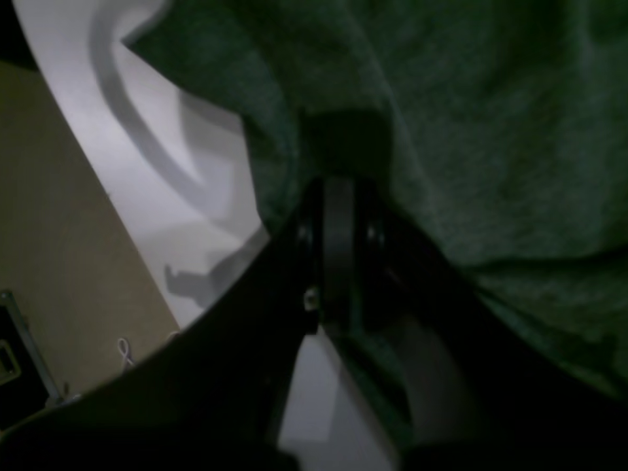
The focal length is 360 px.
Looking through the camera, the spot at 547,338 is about 0.121 m away.
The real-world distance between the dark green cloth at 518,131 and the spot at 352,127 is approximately 0.058 m.
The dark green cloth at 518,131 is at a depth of 0.115 m.
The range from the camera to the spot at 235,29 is 0.145 m.
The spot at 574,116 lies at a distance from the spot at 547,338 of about 0.077 m.
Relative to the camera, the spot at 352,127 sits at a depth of 0.134 m.
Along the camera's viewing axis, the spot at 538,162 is 0.113 m out.
